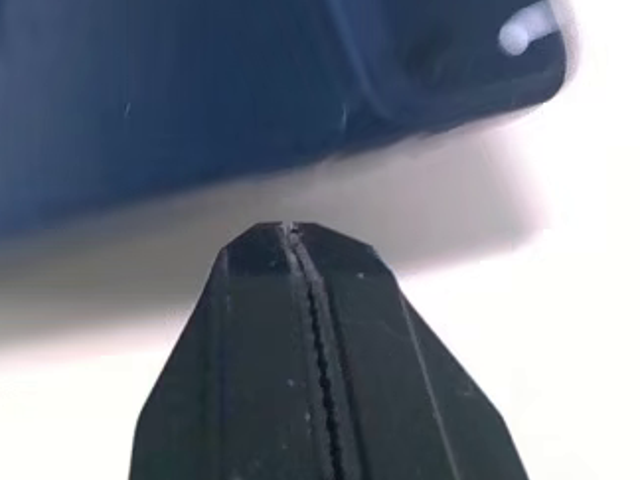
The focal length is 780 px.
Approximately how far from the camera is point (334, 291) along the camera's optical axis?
76mm

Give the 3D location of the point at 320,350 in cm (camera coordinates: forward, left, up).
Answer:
(6.9, 0.0, -1.0)

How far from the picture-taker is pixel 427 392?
0.07m

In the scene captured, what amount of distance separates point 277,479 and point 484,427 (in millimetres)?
19

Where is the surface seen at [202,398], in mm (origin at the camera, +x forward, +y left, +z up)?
(65, 10, -13)

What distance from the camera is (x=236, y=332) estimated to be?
0.07 meters

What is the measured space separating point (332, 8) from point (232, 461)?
92mm

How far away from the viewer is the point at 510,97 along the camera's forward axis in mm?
136

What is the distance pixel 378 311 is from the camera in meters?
0.07

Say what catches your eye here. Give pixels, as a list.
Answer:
- phone (87, 80)

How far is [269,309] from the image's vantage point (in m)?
0.07

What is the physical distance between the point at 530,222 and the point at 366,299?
0.11 meters

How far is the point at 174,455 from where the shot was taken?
0.06 metres

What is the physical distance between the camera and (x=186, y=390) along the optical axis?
0.219 feet
